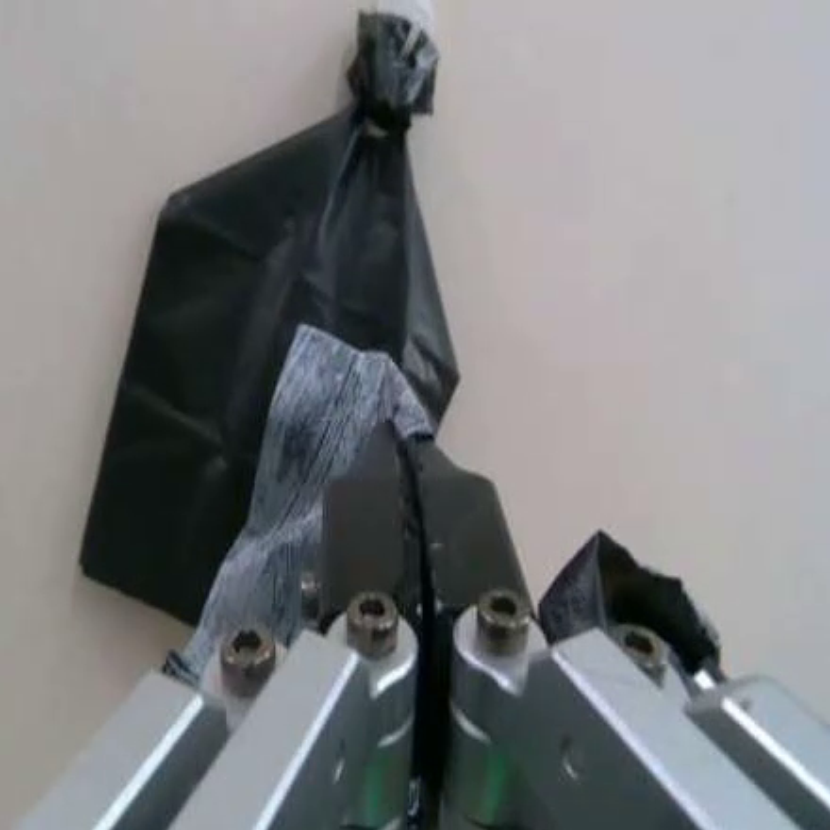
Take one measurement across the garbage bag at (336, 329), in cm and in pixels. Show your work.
Real size ~ 27.6 cm
Edges: (145, 283), (453, 357)
Apparent size = sqrt((453 - 145)**2 + (357 - 283)**2) = 317 px
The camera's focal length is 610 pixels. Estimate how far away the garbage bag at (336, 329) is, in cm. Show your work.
Depth = focal length * real size / apparent size = 610 * 27.6 / 317 = 53.1 cm
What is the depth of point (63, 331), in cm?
48.2
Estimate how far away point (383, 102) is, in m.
0.501
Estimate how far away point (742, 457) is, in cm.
75.5
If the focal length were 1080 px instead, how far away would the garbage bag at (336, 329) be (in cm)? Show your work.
Depth = focal length * real size / apparent size = 1080 * 27.6 / 317 = 94.0 cm
